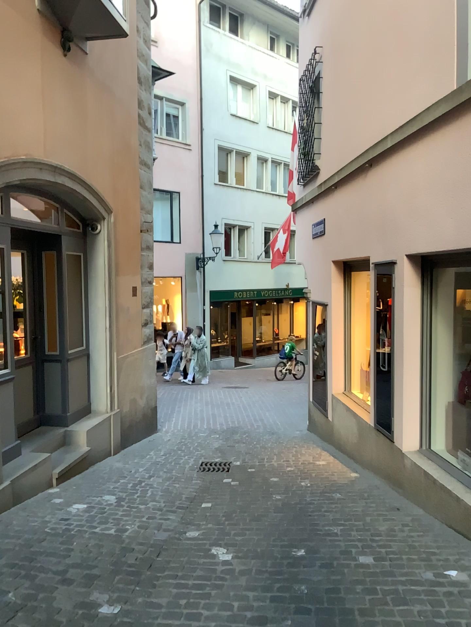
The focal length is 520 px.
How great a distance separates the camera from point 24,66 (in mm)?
4406

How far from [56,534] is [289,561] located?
5.42 ft

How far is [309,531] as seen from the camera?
3744mm

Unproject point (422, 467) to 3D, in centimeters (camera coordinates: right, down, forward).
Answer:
(152, 131, 422)

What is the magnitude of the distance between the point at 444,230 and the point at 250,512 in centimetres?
265

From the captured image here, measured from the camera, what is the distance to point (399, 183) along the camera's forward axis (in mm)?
4543

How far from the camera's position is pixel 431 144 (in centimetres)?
397

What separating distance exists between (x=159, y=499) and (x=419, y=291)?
9.58 feet

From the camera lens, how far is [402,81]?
14.7 ft

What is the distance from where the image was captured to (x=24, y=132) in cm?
436

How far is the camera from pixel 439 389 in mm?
4582

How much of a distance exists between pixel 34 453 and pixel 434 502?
3484mm

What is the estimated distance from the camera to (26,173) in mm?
4352

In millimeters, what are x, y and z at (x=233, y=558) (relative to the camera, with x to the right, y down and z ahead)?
(-9, 1602, 3307)

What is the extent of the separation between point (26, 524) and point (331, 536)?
87.0 inches

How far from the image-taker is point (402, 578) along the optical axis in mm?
2965

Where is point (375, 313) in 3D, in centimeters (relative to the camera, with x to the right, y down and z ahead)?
(135, 7, 498)
